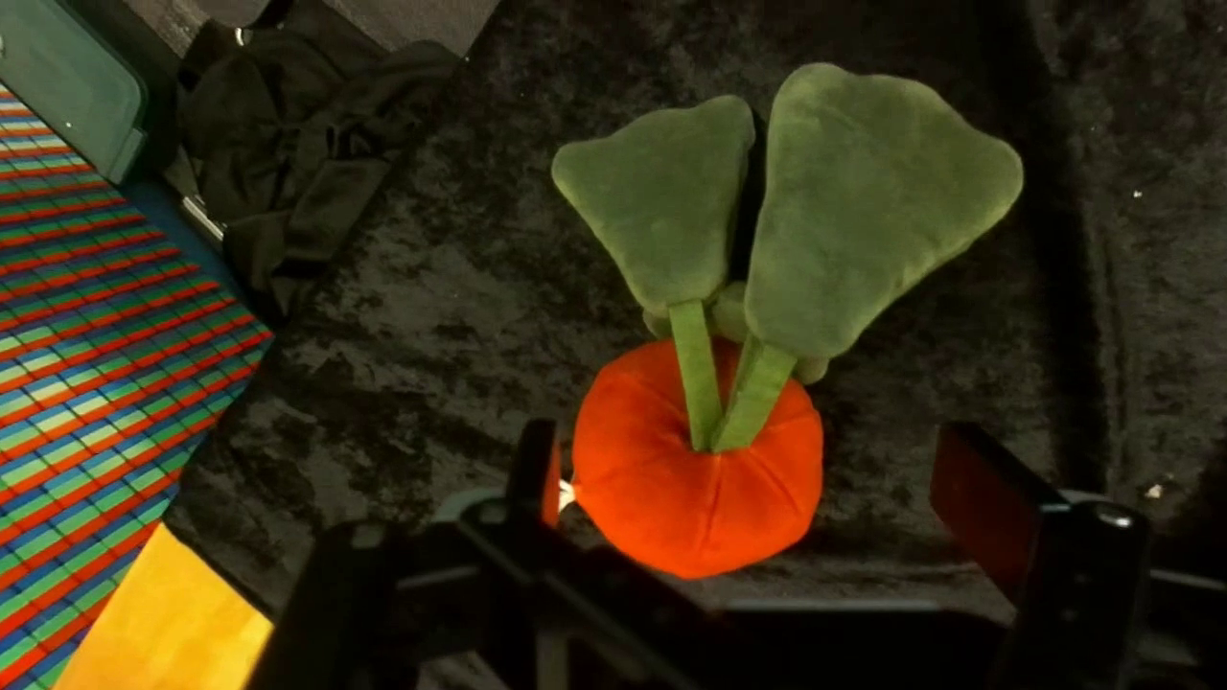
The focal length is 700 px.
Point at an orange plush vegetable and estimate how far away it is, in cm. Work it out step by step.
Pixel: (701, 498)
Edges: (575, 426), (816, 504)
Size in pixels = √((816 - 575)² + (504 - 426)²) = 253 px
Physical size ≈ 7.4 cm
Depth = focal length · physical size / size in pixels = 700 · 7.4 / 253 = 20.5 cm
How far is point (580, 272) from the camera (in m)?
0.26
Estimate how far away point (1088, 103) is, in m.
0.20
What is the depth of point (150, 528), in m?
0.84
